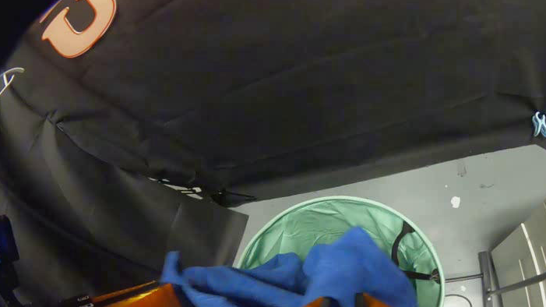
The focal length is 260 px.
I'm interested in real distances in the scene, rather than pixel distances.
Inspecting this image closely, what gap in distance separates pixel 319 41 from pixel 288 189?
631mm

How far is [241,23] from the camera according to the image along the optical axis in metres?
0.48

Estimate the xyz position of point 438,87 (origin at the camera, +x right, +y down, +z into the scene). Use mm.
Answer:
(437, -232, 562)

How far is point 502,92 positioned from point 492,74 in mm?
100

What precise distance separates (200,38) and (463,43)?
63.0cm

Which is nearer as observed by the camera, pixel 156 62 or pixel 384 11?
pixel 384 11

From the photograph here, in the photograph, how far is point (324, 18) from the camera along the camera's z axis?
46.9 cm

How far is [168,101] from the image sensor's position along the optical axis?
0.64 m

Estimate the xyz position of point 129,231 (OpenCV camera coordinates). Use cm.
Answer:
(-55.5, 28.6, 77.9)

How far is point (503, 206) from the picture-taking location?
0.56 metres

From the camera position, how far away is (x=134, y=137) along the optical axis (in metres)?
0.72

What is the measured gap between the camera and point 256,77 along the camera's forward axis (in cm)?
59.3

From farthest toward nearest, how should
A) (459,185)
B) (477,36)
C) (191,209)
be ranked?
(191,209)
(459,185)
(477,36)

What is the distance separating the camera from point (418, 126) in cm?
67.8

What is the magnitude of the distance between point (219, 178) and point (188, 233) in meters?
0.27

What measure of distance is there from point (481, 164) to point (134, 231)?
1.34m

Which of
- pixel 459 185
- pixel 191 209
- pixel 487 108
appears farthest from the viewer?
pixel 191 209

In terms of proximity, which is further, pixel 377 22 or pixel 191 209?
pixel 191 209

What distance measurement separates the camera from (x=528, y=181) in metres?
0.54

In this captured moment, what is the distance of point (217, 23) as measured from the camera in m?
0.48

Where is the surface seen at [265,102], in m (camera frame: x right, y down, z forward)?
(-0.023, -0.153, 0.651)

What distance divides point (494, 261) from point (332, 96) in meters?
0.74

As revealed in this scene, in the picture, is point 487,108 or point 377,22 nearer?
point 377,22
